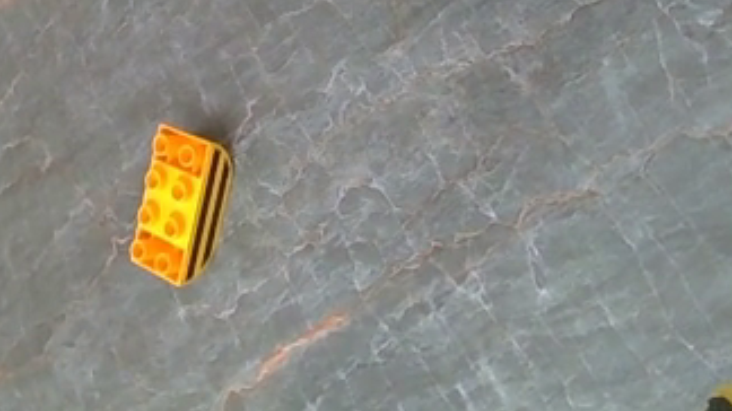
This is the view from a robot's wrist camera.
is the orange brick located at <179, 204> thinner than 2.3 centimetres across No
Compute the real length of the orange brick located at <179, 204>. I'd guess 6.2 centimetres.
